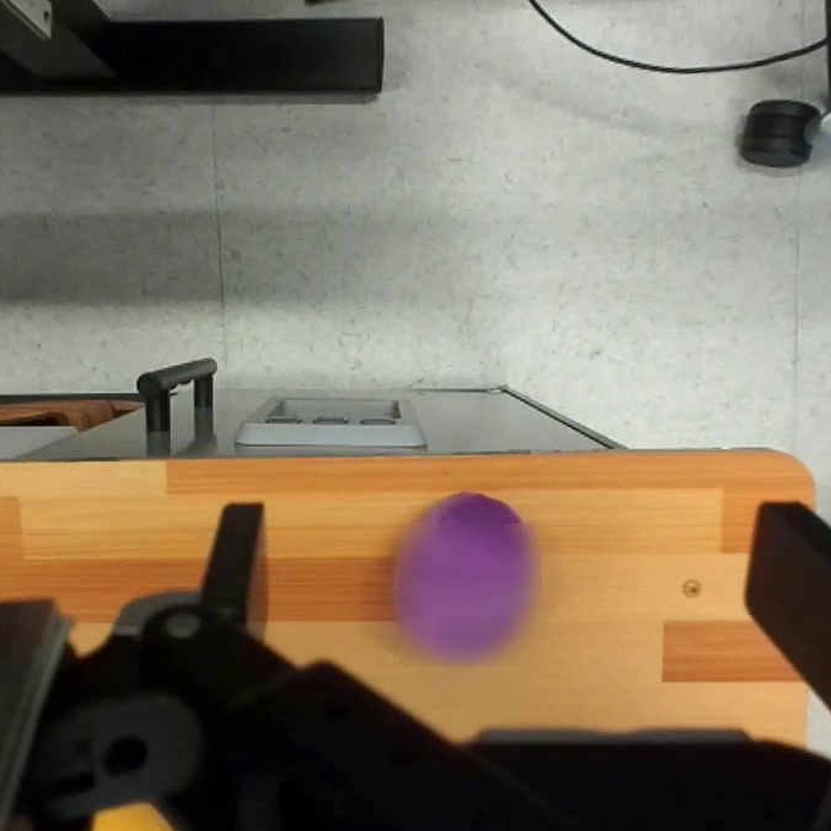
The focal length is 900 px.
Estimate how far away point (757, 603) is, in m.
0.161
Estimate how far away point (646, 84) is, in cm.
92.8
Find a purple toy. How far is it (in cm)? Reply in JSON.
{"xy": [465, 559], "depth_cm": 39.6}
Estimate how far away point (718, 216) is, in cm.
94.3
